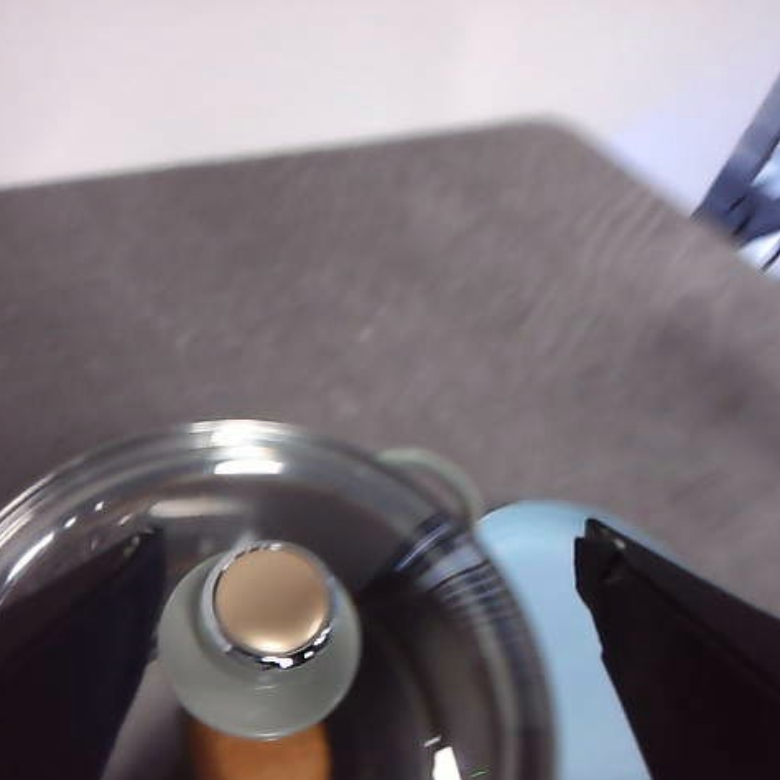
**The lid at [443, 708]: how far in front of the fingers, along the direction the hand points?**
16 cm

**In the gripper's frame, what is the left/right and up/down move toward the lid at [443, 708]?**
right: 3 cm, down: 18 cm

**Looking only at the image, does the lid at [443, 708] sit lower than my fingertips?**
yes

